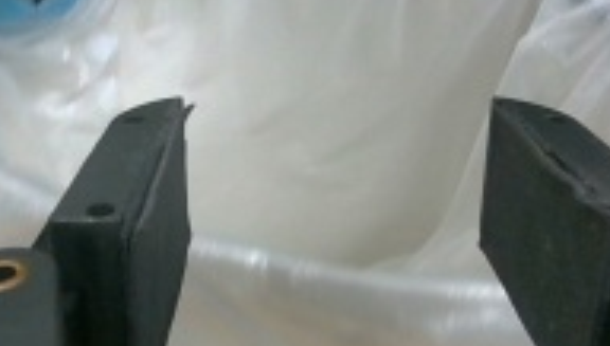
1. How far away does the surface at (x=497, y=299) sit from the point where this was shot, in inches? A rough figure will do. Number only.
5
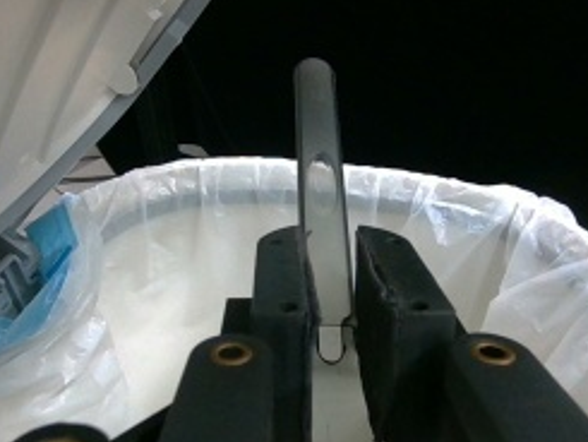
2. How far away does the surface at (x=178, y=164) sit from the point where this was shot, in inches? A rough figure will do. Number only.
9
